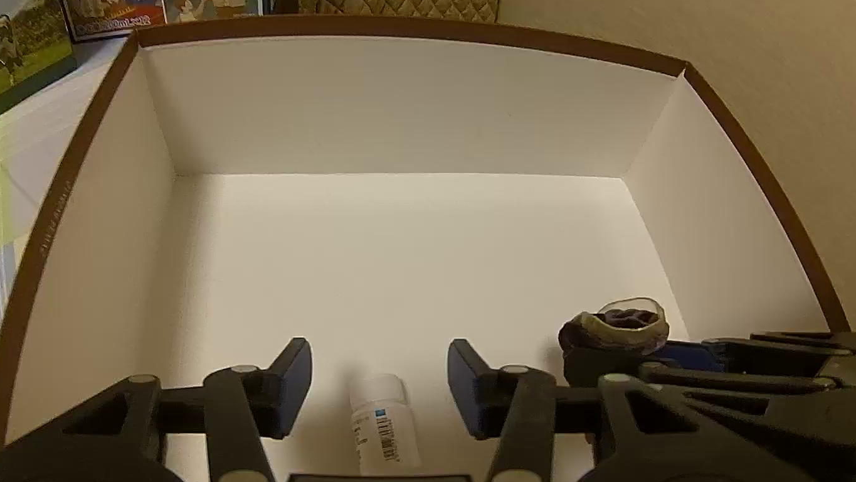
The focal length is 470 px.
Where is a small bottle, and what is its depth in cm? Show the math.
Position in the image: (383, 423)
Edge pixels: (352, 429), (414, 419)
Size in the image = sqrt((414 - 352)^2 + (429 - 419)^2) = 63 px
True size: about 2.8 cm
Distance = focal length * true size / size in the image = 470 * 2.8 / 63 = 20.9 cm
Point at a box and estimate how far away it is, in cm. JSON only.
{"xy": [394, 118], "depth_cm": 27.7}
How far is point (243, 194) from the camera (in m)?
0.294
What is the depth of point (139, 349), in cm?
21.4
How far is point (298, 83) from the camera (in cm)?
24.9
